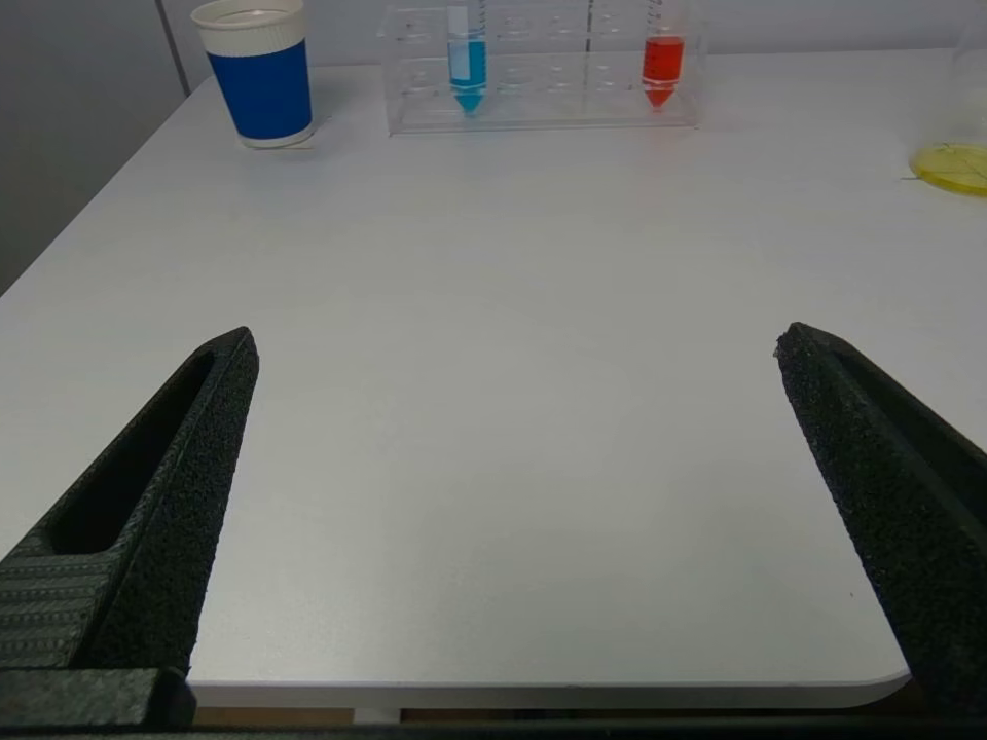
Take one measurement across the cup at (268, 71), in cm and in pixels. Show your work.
True size ≈ 6.7 cm
Edges: (214, 76), (308, 69)
Apparent size = sqrt((308 - 214)^2 + (76 - 69)^2) = 94 px
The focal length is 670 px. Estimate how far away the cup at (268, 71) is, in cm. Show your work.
Depth = focal length * true size / apparent size = 670 * 6.7 / 94 = 47.8 cm
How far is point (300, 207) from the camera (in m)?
0.44
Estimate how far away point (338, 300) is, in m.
0.36
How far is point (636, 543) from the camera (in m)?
0.24
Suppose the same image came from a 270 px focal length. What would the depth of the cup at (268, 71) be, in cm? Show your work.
Depth = focal length * true size / apparent size = 270 * 6.7 / 94 = 19.2 cm
